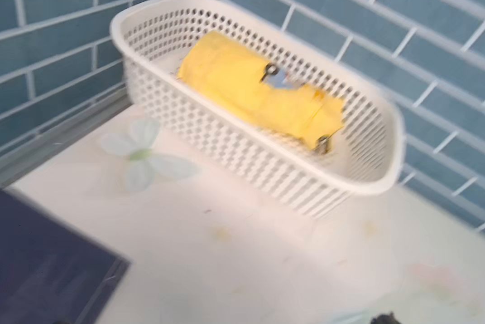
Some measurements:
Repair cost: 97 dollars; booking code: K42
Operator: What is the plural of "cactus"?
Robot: The plural of "cactus" is "cacti" or "cactuses".
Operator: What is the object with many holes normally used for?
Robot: Holding and storing small items
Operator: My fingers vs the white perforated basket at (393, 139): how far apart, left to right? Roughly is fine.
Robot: 0.20 m right, more or less.
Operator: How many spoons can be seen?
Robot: There are no spoons in view.
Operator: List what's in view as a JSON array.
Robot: ["white basket", "yellow item with blue patch", "dark blue flat object", "white surface with butterfly pattern", "blue tiled wall"]
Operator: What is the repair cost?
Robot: 97 dollars
